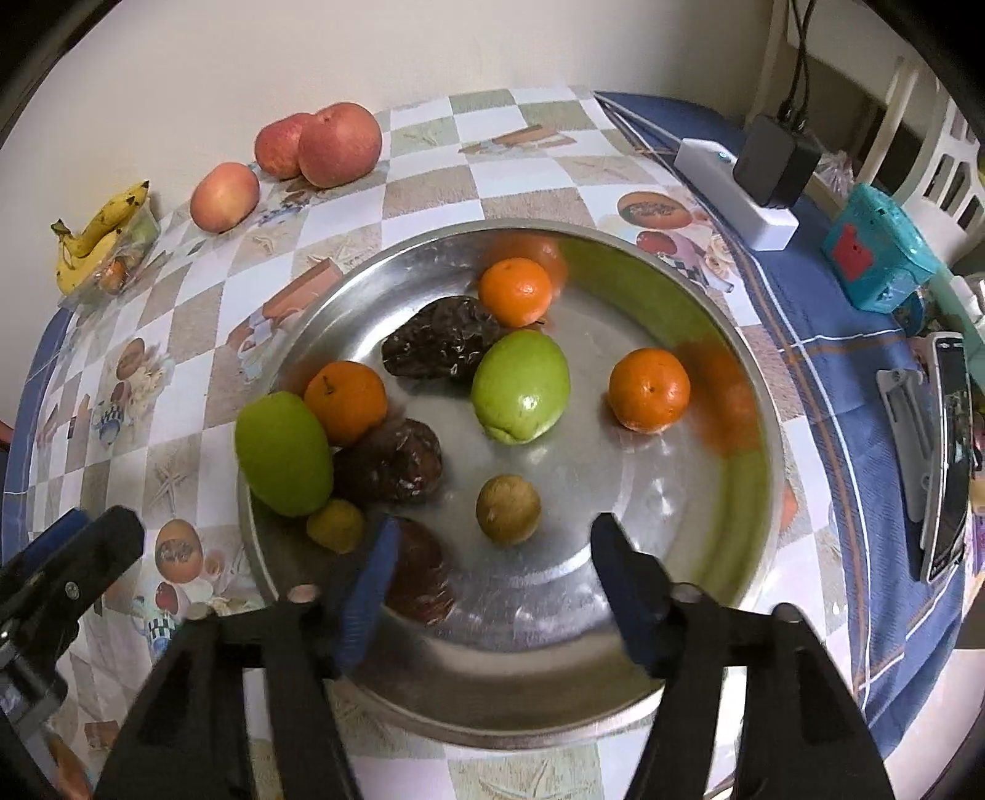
To drag the white power strip away from the small brownish round fruit seen at <508, 509>, should I pull it rightward in the picture?
Yes
Does the part of the round metal tray seen at <671, 511> lie within pixel columns width / 2 to width?
Yes
The white power strip sits toward which compass direction, west or east, if this photo was taken with the camera level and looking north?
East
To slide the round metal tray seen at <671, 511> to the horizontal centre of the photo, which way should it move, right or left?
Left
Which is nearer to bumping into the bottom border of the picture: the small brownish round fruit seen at <508, 509> or the white power strip?
The small brownish round fruit
If you crop this photo a little at a time from the bottom edge, which of the white power strip or the small brownish round fruit seen at <508, 509> gets cut off first?
The small brownish round fruit
